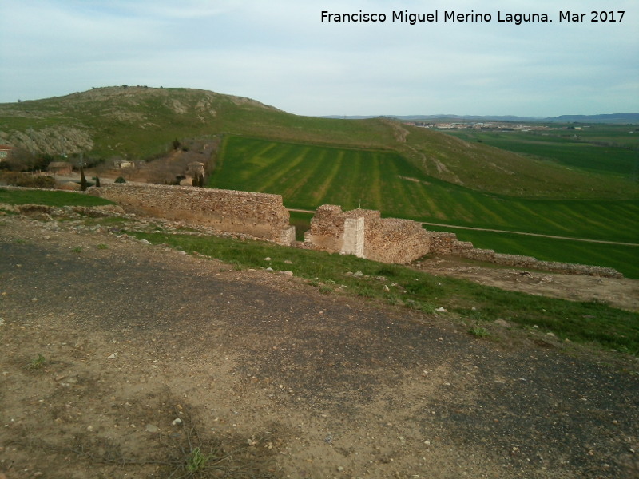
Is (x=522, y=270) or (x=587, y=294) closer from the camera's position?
(x=587, y=294)

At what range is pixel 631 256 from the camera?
107 ft

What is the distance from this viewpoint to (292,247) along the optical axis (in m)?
17.9

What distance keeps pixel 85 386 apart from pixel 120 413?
877mm

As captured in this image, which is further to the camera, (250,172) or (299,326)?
(250,172)

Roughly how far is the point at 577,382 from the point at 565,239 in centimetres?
3593

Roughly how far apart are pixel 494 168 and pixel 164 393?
77543mm

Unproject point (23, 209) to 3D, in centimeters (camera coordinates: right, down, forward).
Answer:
(-1185, -120, 1684)

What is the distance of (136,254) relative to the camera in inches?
486

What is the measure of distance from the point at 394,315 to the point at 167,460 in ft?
19.3

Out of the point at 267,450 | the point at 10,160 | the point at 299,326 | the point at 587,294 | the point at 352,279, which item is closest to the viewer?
the point at 267,450

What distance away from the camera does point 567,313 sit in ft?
40.2

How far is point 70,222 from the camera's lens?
1578 centimetres

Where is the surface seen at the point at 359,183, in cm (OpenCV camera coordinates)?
(561, -783, 5850)

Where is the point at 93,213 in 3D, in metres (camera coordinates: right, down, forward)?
(-9.35, -1.07, 17.36)

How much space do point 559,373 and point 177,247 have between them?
1093cm

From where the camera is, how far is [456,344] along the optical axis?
824 centimetres

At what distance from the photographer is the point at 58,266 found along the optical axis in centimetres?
1077

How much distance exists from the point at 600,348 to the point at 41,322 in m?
11.3

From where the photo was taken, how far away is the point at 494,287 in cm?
1672

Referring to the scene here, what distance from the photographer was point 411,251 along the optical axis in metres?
24.7

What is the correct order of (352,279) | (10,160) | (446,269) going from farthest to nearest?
(10,160), (446,269), (352,279)

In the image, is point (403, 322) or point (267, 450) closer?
point (267, 450)
